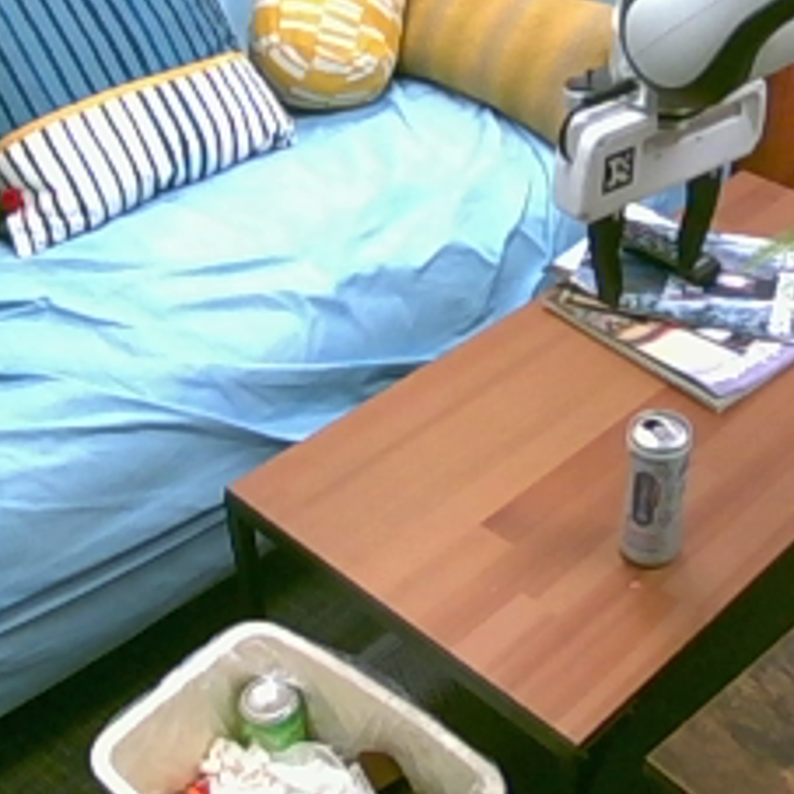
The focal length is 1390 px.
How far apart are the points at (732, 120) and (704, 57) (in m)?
0.245
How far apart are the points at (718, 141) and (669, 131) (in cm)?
5.9
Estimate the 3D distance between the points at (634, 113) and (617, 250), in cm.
11.5
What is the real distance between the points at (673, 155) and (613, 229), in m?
0.071
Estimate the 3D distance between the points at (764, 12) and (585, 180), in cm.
22.4
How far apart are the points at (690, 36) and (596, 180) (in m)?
0.185
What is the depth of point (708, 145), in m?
1.070
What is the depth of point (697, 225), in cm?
112.3
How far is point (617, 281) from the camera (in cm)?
108.3
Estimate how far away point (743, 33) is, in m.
0.819
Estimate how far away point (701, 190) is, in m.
1.104
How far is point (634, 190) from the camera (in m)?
1.035
